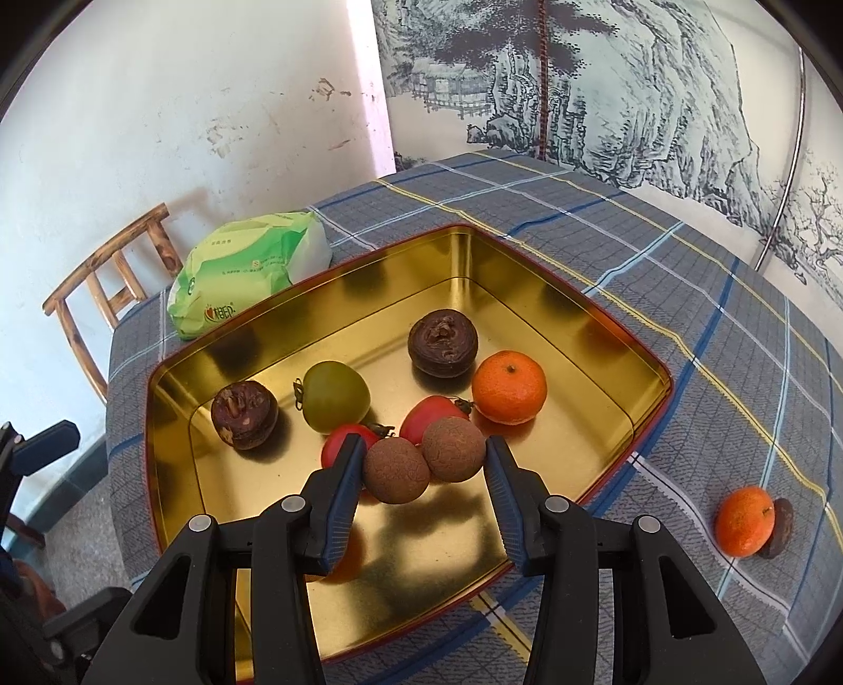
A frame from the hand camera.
**Question:** Does the orange at pixel <507, 386> measure less than 1.8 centimetres from side to side?
(A) No
(B) Yes
**Answer:** A

**Question:** Any idea how wide the dark brown round fruit at pixel <443, 339> is?
(A) 0.4 centimetres
(B) 1.9 centimetres
(C) 0.9 centimetres
(D) 3.9 centimetres
**Answer:** D

**Question:** How far apart are the orange at pixel <507, 386> and the dark brown round fruit at pixel <443, 339> in real space, point to point?
(A) 9.3 centimetres
(B) 1.2 centimetres
(C) 4.7 centimetres
(D) 2.4 centimetres
**Answer:** C

